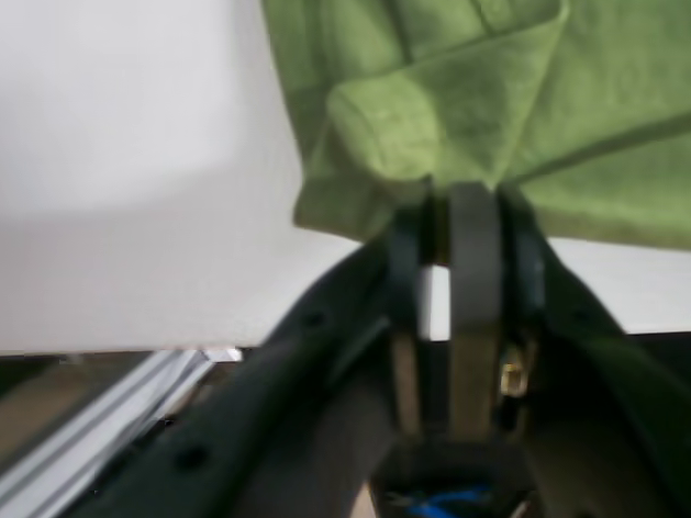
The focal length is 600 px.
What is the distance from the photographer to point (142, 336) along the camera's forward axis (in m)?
0.27

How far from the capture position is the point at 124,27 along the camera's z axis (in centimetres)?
21.3

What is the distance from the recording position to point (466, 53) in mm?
163

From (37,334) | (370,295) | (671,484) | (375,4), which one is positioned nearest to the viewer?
(671,484)

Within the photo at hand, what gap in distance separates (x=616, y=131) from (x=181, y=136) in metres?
0.14

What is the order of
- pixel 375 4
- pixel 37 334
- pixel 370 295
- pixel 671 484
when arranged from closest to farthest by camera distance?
1. pixel 671 484
2. pixel 370 295
3. pixel 375 4
4. pixel 37 334

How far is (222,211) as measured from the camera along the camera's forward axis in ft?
0.73

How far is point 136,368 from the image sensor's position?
655 millimetres

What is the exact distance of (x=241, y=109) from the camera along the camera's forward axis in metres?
0.20

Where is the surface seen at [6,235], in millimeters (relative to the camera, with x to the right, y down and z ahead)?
(-138, -10, 279)

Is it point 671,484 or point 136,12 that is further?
point 136,12

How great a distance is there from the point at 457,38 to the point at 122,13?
11.4 centimetres

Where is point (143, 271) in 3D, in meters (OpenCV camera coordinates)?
(-0.077, 0.005, 0.253)

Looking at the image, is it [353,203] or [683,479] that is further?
[353,203]

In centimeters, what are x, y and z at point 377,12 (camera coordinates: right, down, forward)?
(1.0, -6.9, 16.9)

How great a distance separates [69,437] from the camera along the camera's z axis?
58.7 centimetres

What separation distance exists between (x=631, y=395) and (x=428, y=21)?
129mm

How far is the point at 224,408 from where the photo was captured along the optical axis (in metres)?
0.07

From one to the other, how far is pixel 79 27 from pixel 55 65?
0.02 m

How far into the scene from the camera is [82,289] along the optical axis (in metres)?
0.27

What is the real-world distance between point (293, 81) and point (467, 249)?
113 mm
